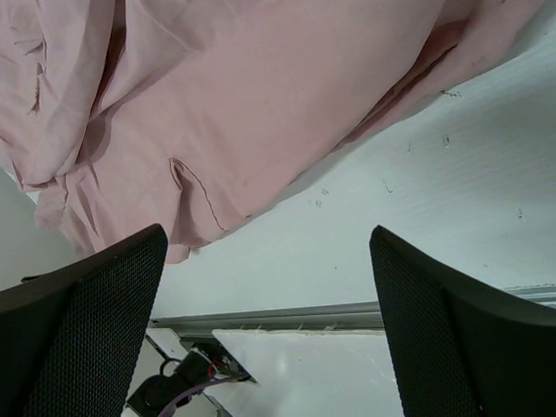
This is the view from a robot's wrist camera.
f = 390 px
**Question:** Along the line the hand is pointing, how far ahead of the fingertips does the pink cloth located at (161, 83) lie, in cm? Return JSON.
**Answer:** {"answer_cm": 17.1}

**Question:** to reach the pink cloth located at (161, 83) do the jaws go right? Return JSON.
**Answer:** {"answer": false}

